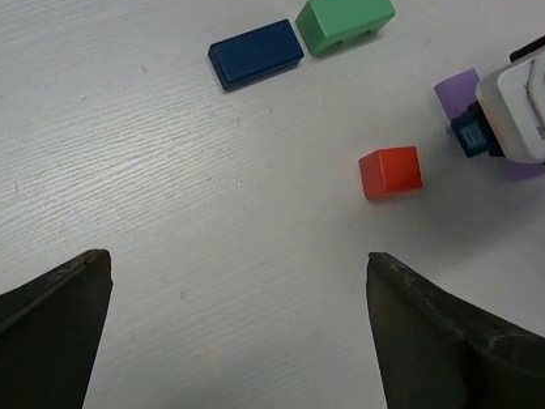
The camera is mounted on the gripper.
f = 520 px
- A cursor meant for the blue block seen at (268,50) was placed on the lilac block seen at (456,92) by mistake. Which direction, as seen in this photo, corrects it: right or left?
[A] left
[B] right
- [A]
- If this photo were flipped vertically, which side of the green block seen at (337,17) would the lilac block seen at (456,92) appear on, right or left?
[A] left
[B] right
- [B]
